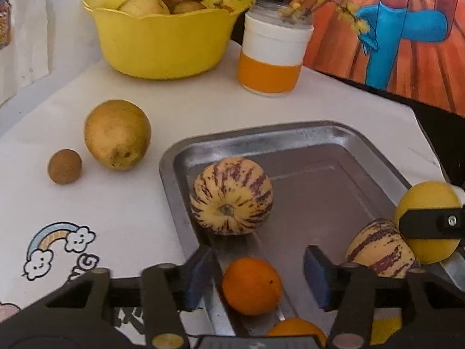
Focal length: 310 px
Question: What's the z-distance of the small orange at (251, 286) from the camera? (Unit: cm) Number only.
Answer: 15.2

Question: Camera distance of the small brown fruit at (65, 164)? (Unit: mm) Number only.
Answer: 196

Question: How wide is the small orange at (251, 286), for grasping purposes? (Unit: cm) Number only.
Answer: 3.1

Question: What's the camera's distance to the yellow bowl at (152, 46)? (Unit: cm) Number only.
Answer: 28.6

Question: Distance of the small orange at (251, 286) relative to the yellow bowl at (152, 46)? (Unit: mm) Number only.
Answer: 258

